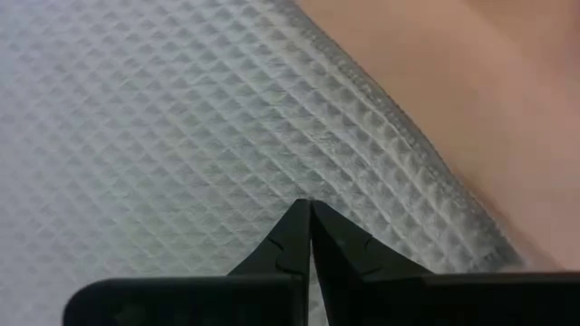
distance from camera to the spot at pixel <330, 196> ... 10.5cm
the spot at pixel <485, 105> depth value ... 9.9cm
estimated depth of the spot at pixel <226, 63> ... 10.7cm
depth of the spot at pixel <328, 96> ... 10.4cm
